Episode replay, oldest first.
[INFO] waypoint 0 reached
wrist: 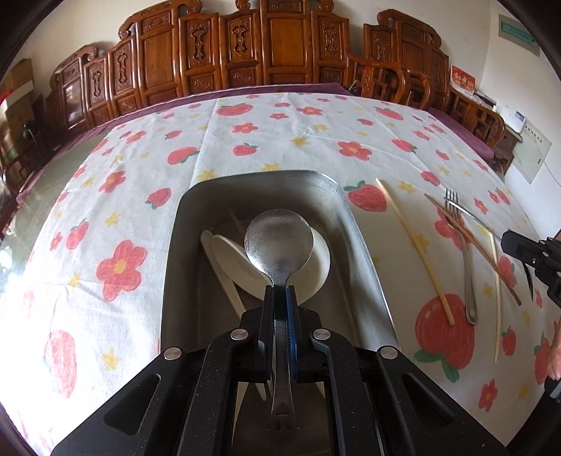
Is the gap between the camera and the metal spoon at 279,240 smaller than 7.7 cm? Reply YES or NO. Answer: NO
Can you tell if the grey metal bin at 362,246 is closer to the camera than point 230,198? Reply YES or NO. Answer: YES
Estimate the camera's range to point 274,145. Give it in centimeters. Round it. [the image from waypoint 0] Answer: roughly 29 cm
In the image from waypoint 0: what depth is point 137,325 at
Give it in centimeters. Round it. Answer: roughly 14 cm
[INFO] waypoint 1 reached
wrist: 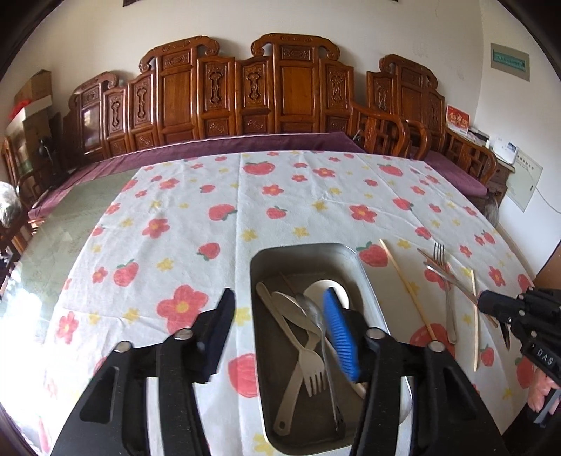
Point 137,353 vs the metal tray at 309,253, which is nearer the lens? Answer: point 137,353
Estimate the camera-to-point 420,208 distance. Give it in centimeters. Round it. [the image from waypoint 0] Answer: roughly 22 cm
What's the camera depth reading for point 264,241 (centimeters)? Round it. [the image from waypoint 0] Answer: roughly 14 cm
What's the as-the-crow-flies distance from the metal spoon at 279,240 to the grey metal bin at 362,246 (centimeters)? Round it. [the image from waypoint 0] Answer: roughly 5 cm
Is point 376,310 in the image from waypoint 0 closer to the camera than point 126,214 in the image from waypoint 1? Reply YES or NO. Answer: YES
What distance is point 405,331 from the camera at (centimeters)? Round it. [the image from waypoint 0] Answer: roughly 14 cm
